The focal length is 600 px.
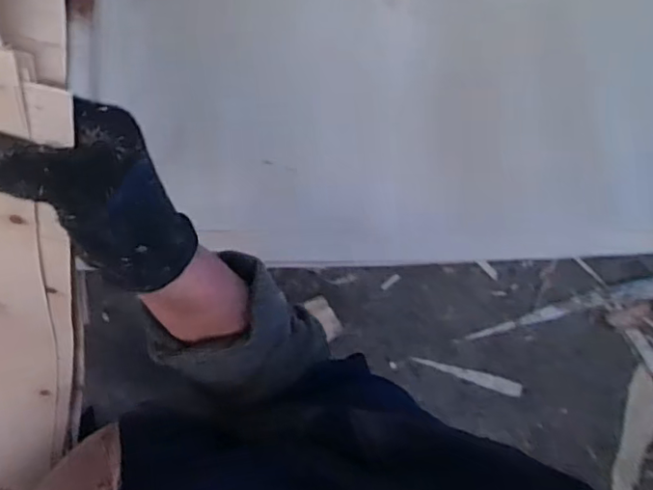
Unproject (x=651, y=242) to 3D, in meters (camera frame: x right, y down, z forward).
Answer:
(0.283, -0.003, 0.578)

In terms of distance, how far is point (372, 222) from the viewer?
0.57 m

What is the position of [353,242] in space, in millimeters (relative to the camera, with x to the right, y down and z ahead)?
(23, -3, 565)

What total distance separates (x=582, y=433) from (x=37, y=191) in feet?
4.46

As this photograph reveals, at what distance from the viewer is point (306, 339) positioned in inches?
16.08

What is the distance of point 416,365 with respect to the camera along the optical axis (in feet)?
4.53

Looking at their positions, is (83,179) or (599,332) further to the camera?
(599,332)

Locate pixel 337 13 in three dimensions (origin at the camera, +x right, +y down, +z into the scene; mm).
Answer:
(9, -231, 598)

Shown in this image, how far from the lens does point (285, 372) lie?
38.5cm

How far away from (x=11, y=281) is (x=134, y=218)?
0.410 ft

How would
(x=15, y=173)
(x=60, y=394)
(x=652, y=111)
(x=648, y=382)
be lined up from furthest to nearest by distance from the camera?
(x=648, y=382) > (x=652, y=111) > (x=60, y=394) > (x=15, y=173)

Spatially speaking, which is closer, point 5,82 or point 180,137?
point 5,82

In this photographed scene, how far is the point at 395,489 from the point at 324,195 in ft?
1.14

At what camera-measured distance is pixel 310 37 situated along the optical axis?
1.941 feet

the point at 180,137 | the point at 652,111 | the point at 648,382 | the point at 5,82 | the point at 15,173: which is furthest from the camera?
the point at 648,382

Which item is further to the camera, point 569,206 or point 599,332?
point 599,332

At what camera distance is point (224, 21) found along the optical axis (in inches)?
23.04

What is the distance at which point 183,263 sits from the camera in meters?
0.32

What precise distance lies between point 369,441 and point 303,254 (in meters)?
0.29

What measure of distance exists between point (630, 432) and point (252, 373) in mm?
1251

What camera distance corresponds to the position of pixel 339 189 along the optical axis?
0.57 metres

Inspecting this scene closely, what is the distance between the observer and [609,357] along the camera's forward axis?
139.5 cm
